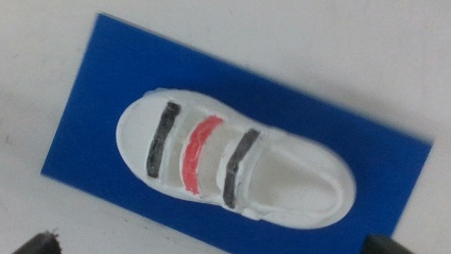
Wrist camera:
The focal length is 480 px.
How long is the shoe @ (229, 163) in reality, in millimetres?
~128 millimetres

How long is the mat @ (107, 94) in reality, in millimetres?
~190 millimetres

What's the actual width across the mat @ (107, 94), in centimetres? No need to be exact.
~9 centimetres

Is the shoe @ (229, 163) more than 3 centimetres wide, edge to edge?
yep

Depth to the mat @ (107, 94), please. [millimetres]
~266 millimetres

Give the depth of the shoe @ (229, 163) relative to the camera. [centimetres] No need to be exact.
~22 centimetres

